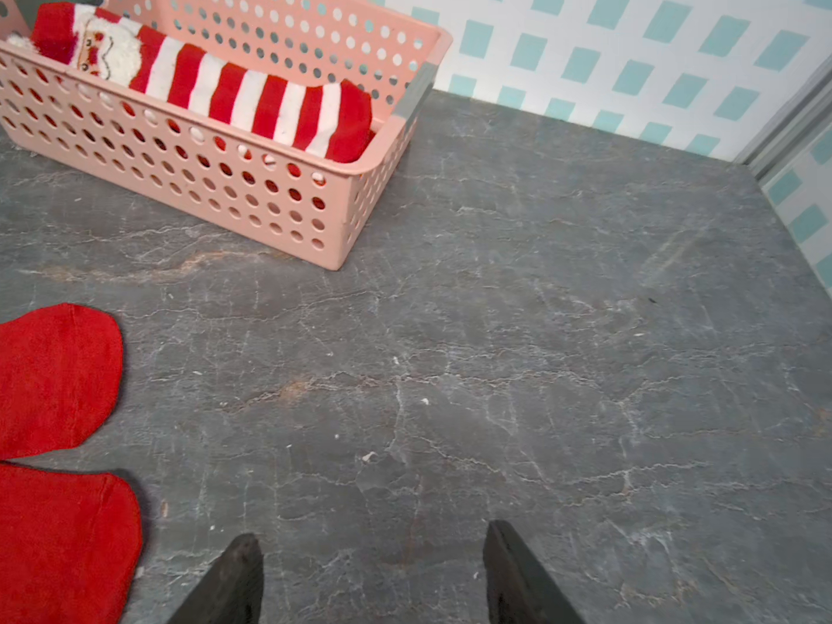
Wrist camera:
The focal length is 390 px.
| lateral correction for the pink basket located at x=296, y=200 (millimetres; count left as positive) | +45 |
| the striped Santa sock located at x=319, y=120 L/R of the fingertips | left |
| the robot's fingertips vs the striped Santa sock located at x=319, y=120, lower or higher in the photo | lower |
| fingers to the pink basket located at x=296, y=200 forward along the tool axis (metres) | 0.185 |
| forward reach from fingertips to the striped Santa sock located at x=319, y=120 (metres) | 0.274 |
